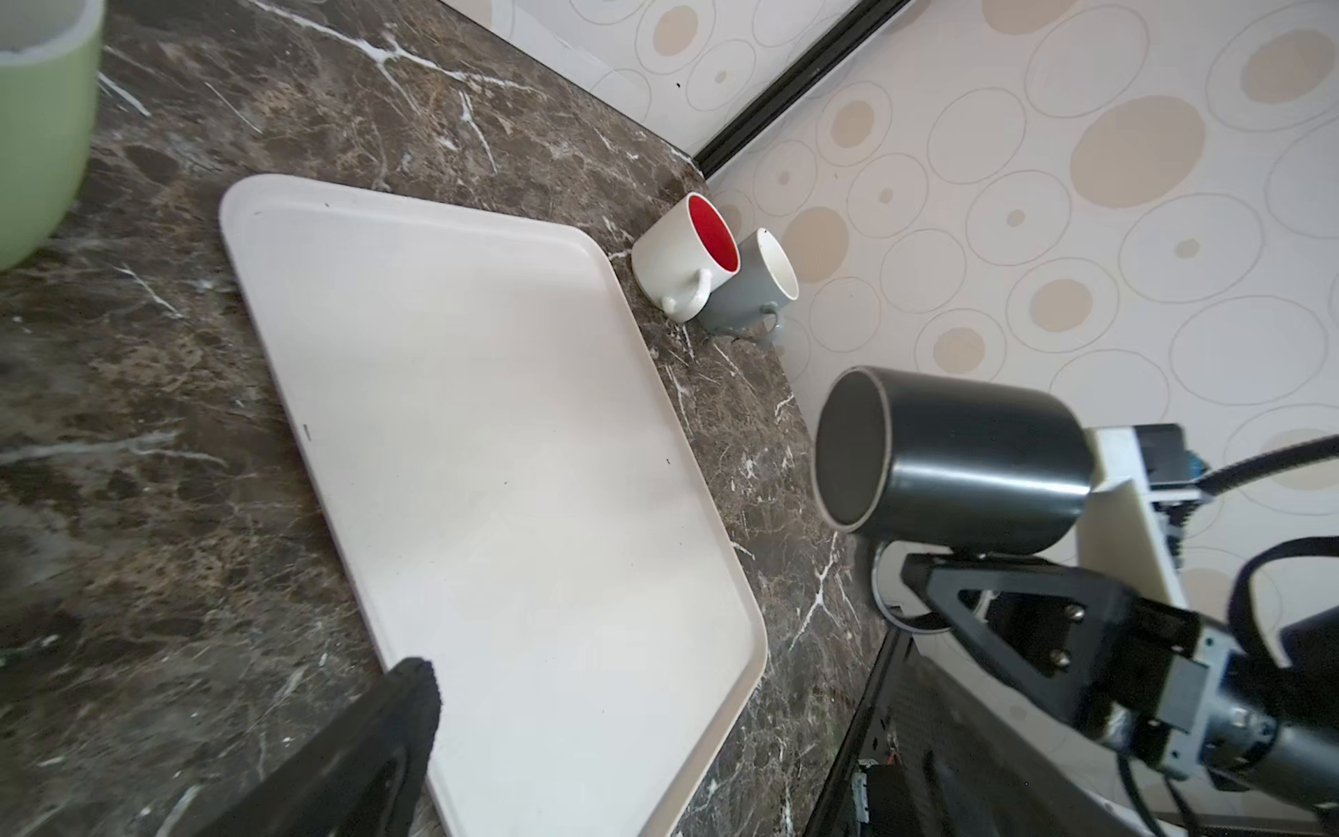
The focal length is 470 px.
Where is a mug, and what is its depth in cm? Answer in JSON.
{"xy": [685, 254], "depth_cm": 43.3}
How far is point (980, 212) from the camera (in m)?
0.598
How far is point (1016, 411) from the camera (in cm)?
21.0
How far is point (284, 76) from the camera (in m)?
0.269
